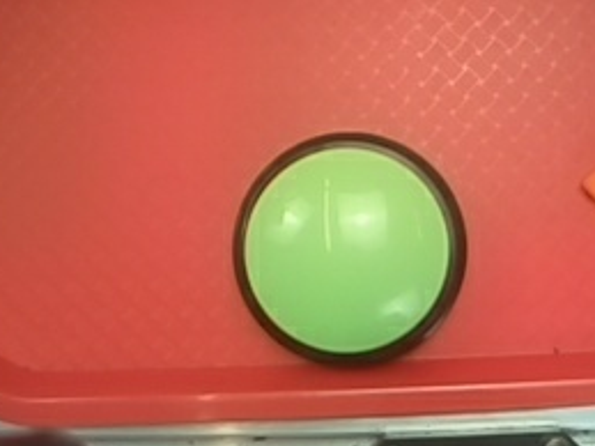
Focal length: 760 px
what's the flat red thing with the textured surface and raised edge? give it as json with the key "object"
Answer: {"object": "tray"}
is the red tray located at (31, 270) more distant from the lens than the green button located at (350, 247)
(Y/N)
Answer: Y
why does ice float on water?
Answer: ice floats because it's less dense than liquid water.
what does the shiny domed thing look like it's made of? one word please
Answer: plastic
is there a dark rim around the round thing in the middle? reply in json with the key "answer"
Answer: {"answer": "yes"}
